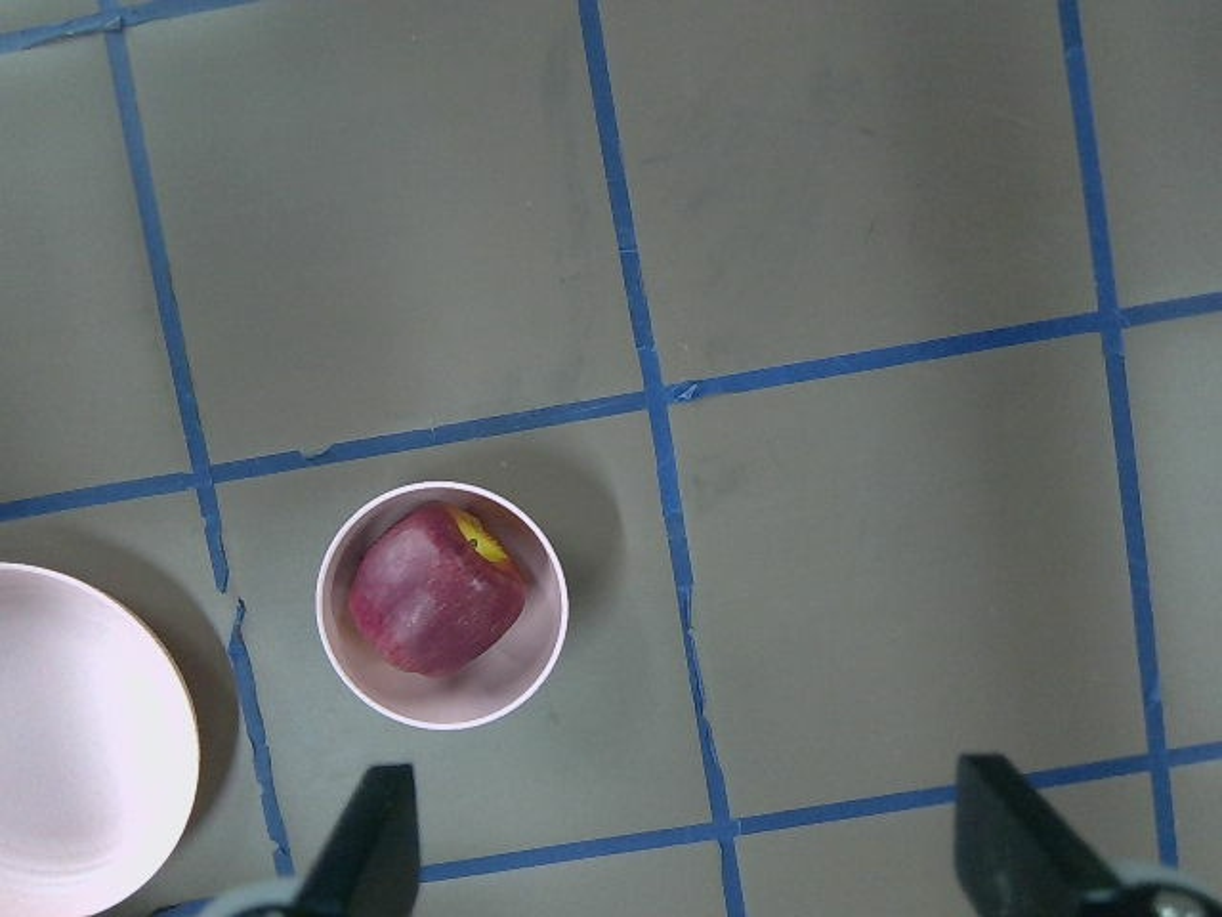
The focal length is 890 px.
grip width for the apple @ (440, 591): 3.0 in
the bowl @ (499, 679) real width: 4.8 in
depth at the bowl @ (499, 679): 17.5 in
